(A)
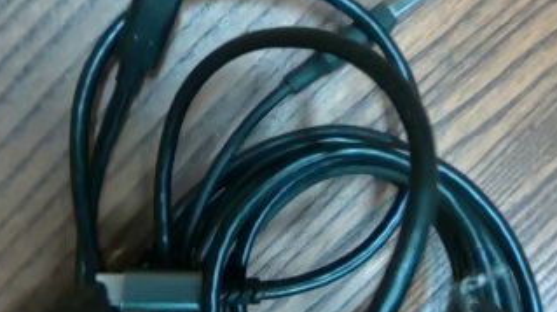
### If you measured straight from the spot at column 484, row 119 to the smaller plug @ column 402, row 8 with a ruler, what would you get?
Around 46 mm.

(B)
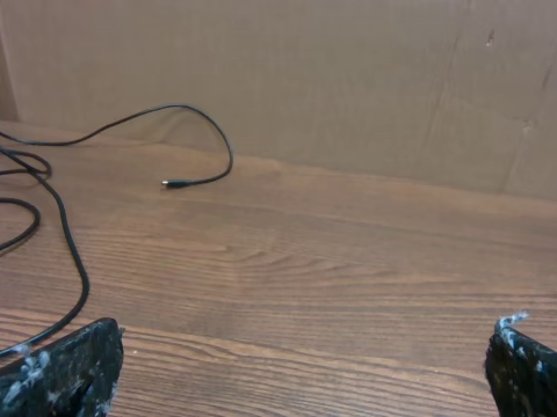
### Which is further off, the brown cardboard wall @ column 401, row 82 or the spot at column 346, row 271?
The brown cardboard wall @ column 401, row 82.

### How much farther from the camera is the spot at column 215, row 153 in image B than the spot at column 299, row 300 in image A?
448 mm.

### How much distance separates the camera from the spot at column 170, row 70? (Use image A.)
Around 169 mm.

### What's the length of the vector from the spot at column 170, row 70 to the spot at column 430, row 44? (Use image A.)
Around 83 mm.

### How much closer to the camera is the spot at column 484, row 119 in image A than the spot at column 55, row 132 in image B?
456 mm.

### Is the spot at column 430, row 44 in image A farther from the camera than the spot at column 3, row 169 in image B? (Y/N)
N.

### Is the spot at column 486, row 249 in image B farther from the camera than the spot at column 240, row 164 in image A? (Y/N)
Y.

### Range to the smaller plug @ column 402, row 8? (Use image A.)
Around 176 mm.

